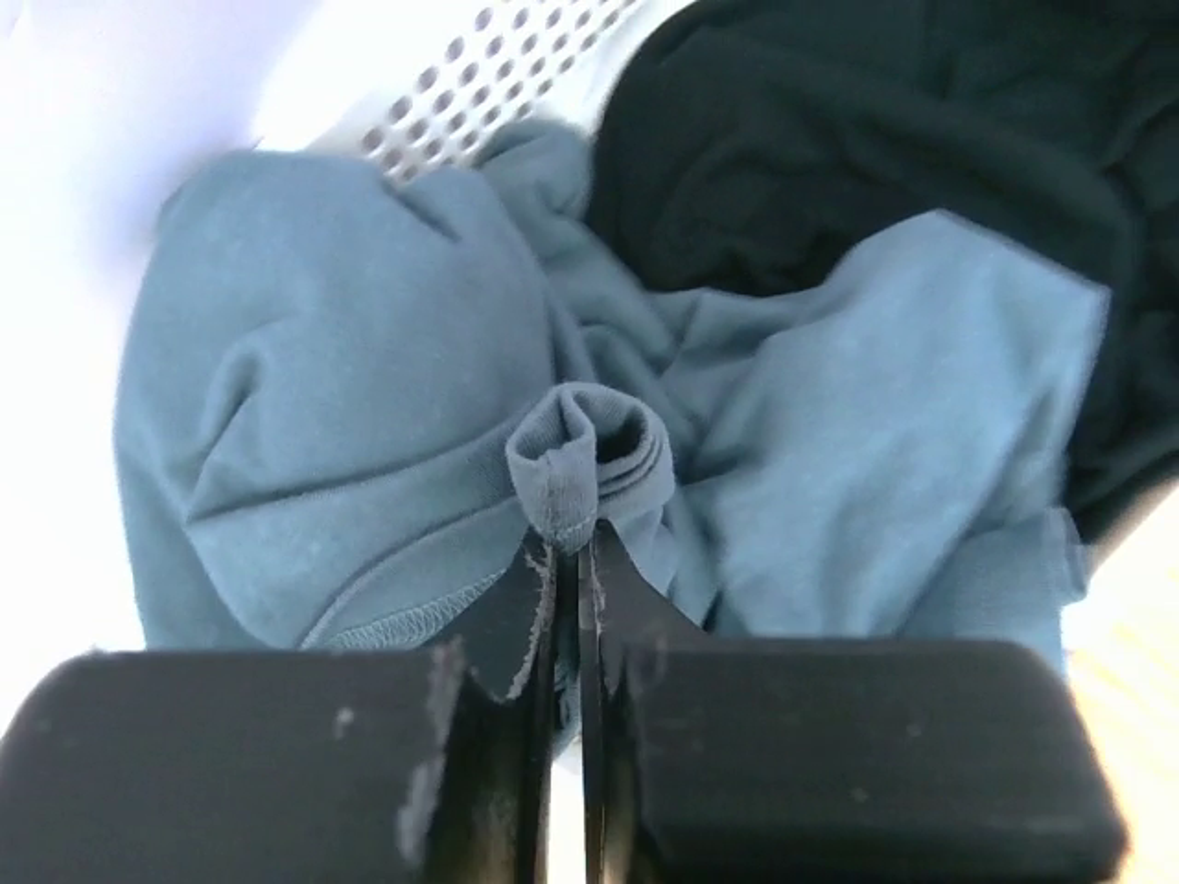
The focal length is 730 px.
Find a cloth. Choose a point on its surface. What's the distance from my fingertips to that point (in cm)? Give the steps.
Where the fingertips would meet: pixel (574, 534), depth ≈ 14.9 cm
Cloth: pixel (378, 378), depth ≈ 16.3 cm
Ahead = object depth − fingertip depth = 16.3 − 14.9 = 1.4 cm
Right of the fingertips ≈ -4.5 cm
Down from the fingertips ≈ -3.3 cm
Straight-line distance = √(ahead² + right² + down²) = √(1.4² + (-4.5)² + (-3.3)²) = 5.8 cm
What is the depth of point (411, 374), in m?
0.165
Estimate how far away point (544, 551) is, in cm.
12.2
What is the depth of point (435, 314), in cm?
17.1
